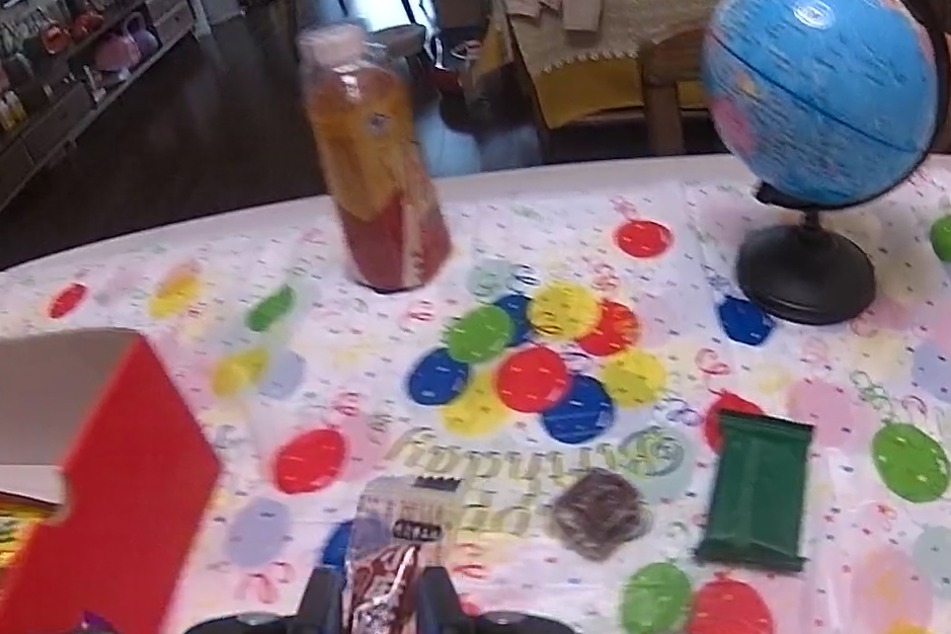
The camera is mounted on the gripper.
Operator: Pulled directly away from the camera, would the bottle near x=360, y=108 lead the way ahead of the globe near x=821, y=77?
Robot: Yes.
Operator: Is a small leftward camera yaw a good way to centre the globe?
Robot: No.
Operator: The globe lands on which side, left or right, if the image is flipped top-to-bottom?
Robot: Right.
Operator: Would it be incorrect to say the globe sits farther from the lens than the bottle near x=360, y=108?
Robot: Yes.
